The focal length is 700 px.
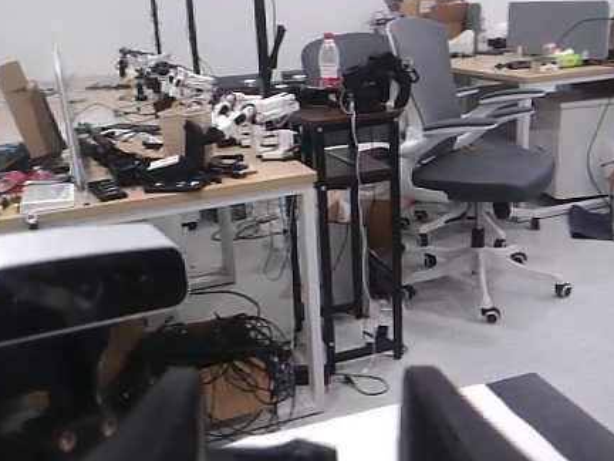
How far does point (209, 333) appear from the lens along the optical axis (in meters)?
2.174

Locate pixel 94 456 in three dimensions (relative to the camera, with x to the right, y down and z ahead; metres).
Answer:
(-0.026, 0.028, 0.086)

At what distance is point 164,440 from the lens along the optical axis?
3.57 inches

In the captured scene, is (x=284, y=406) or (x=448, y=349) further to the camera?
(x=448, y=349)

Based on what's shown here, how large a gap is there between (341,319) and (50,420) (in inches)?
94.32

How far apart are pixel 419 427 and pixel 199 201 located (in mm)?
1693

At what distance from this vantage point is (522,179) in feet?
8.147

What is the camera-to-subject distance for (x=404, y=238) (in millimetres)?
3317

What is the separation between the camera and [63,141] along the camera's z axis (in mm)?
2172

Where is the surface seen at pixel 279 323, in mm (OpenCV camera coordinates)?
(-104, 349, 2612)

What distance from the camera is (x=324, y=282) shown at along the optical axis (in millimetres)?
2211

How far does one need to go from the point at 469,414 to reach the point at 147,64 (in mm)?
3503

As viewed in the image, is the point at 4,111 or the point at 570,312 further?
the point at 4,111

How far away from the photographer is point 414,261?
3039 mm

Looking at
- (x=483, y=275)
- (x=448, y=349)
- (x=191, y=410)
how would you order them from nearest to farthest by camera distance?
(x=191, y=410), (x=448, y=349), (x=483, y=275)

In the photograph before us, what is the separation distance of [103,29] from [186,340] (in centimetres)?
278.6

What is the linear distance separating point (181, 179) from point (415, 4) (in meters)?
3.198

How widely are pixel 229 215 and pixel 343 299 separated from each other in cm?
77.0

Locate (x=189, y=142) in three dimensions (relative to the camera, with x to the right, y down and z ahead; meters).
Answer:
(-0.318, -0.237, 1.888)

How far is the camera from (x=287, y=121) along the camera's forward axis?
6.708 feet

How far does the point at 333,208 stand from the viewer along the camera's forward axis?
104.34 inches

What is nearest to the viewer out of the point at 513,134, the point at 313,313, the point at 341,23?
the point at 313,313

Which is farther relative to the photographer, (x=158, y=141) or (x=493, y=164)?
(x=493, y=164)
